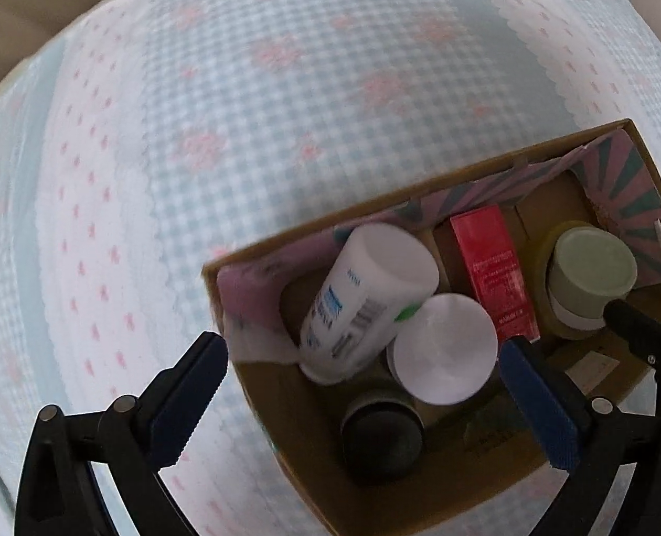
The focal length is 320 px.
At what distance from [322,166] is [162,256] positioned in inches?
6.02

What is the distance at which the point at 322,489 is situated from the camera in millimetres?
146

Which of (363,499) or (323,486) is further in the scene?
(363,499)

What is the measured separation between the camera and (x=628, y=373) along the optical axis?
14.1 cm

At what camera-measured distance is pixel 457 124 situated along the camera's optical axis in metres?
0.252

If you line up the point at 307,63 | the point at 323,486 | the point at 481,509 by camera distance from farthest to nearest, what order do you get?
the point at 307,63
the point at 481,509
the point at 323,486

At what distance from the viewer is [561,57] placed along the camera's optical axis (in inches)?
10.16

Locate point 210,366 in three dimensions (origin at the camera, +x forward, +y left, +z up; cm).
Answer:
(9.8, 4.0, -3.2)

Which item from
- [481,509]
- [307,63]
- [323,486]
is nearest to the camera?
[323,486]

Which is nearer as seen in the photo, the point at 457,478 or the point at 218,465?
the point at 457,478

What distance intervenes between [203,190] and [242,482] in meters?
0.247

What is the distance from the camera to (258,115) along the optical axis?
0.258m

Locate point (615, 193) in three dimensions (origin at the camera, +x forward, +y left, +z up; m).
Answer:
(0.196, -0.249, 0.062)

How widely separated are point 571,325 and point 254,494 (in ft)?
0.934

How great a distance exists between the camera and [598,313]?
166 mm

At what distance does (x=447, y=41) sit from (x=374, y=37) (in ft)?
0.260

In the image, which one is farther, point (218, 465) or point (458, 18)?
point (458, 18)

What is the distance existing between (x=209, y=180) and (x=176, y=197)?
33 mm

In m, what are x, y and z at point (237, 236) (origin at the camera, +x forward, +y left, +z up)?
(0.247, 0.074, 0.024)

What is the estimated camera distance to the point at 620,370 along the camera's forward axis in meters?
0.148

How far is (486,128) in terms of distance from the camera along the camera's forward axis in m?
0.252

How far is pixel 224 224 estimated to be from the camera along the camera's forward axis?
0.814 ft

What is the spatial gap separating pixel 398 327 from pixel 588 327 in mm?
150
